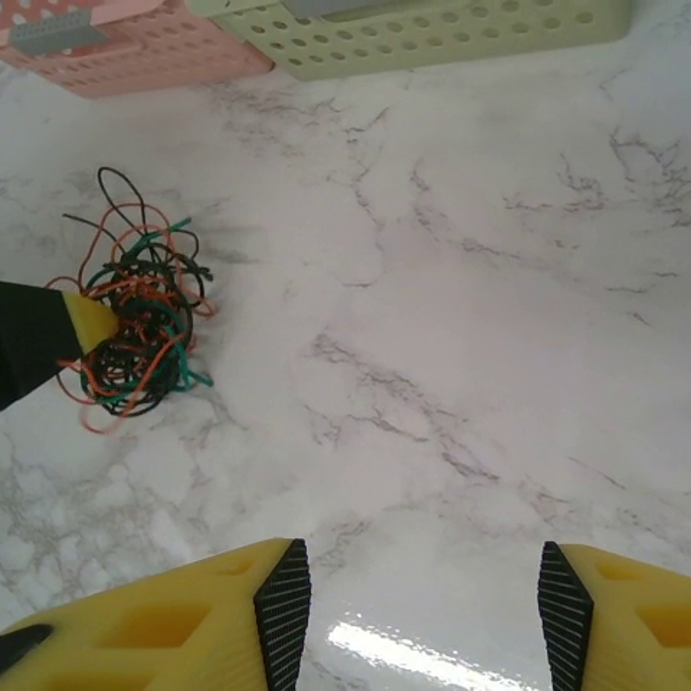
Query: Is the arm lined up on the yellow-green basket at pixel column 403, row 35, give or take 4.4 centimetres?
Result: No
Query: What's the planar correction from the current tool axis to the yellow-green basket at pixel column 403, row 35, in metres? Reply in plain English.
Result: The alignment correction needed for the yellow-green basket at pixel column 403, row 35 in the gripper's own frame is 0.012 metres left and 0.091 metres up.
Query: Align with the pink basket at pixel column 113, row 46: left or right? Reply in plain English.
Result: The lateral correction needed for the pink basket at pixel column 113, row 46 is to the left.
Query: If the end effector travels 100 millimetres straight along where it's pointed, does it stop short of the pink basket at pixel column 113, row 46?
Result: Yes
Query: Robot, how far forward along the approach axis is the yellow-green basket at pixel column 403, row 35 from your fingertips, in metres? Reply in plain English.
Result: The forward distance from the fingertips along the gripper's axis to the yellow-green basket at pixel column 403, row 35 is 0.251 metres.
